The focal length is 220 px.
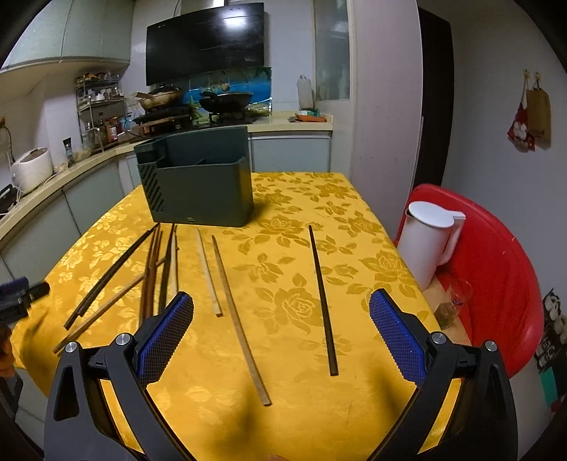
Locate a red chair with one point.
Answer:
(496,268)

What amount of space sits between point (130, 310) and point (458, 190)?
2298 millimetres

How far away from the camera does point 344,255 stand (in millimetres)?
305

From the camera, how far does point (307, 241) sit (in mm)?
334

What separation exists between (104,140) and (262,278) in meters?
1.52

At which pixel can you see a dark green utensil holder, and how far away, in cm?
(198, 187), 34.0 cm

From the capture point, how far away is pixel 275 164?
1.04m

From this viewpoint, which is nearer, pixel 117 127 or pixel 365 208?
pixel 365 208

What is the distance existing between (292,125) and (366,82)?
420mm

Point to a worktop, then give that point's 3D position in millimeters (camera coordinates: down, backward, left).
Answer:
(304, 198), at (-72, -461, -50)

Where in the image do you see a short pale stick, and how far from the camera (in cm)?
(208, 274), 27.1 cm

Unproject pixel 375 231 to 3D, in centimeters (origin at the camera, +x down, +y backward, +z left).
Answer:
(-0.3, -35.3, -16.3)

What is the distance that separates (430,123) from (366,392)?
201.0cm

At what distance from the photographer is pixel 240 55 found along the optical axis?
1.04 metres

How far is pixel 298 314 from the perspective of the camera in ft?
0.73

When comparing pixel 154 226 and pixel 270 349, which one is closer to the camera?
pixel 270 349

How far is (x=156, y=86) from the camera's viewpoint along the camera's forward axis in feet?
3.81

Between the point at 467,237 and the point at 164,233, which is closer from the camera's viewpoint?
the point at 164,233

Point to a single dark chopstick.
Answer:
(322,297)

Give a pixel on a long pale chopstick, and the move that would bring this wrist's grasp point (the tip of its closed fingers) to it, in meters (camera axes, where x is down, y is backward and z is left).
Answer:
(237, 323), offset (0.058, -0.081, 0.047)

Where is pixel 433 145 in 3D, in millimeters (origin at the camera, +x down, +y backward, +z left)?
(-770, -1475, -1351)

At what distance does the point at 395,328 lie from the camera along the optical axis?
0.08m

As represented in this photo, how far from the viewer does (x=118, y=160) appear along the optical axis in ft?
3.10
